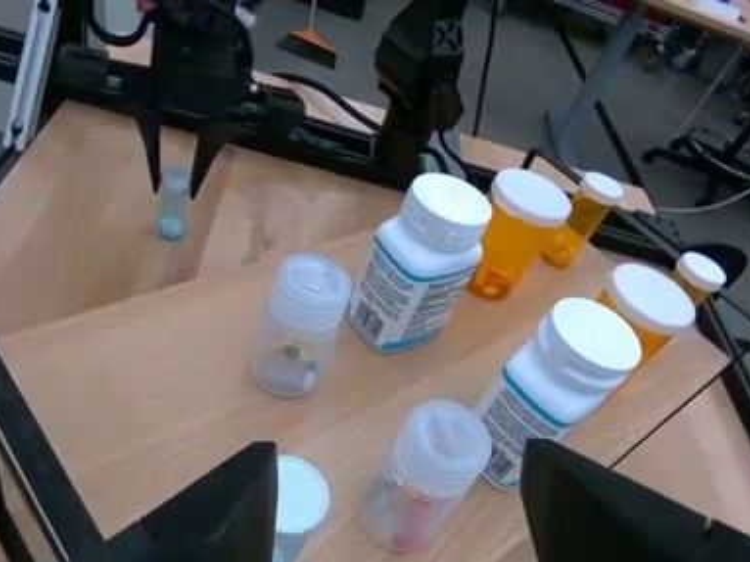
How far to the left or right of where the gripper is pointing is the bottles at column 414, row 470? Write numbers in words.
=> sixteen millimetres to the right
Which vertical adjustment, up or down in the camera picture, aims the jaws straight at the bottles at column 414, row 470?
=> down
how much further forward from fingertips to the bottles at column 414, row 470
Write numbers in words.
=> ninety-five millimetres
